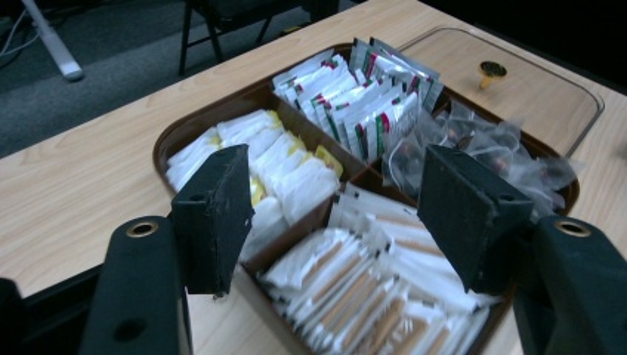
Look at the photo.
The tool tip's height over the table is 15.6 centimeters.
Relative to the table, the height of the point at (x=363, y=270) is 5.1 centimeters.
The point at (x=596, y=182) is 0.0 centimeters above the table.
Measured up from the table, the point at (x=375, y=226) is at 5.2 centimeters.
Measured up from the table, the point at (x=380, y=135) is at 5.9 centimeters.
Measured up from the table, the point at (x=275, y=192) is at 3.4 centimeters.
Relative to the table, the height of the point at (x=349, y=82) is 5.9 centimeters.
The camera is 24.4 centimeters above the table.
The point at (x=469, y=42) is 0.0 centimeters above the table.
